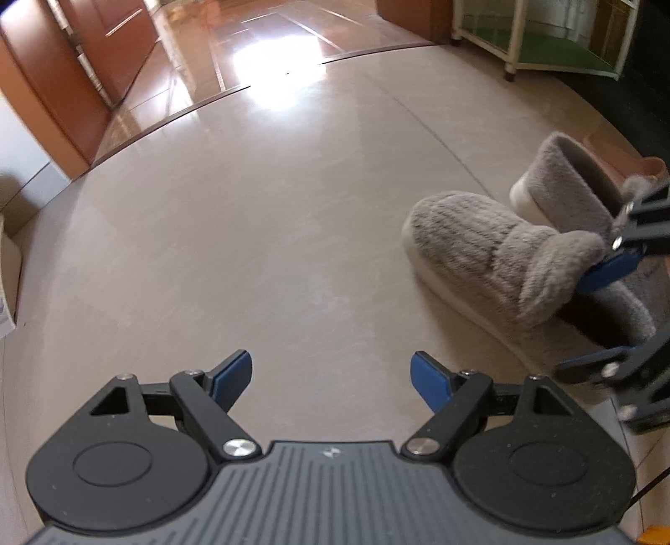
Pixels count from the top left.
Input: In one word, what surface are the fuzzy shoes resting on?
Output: Floor
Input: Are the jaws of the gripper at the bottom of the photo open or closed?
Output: Wide open
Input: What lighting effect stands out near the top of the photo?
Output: A bright, glaring reflection
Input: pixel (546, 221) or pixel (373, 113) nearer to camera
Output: pixel (546, 221)
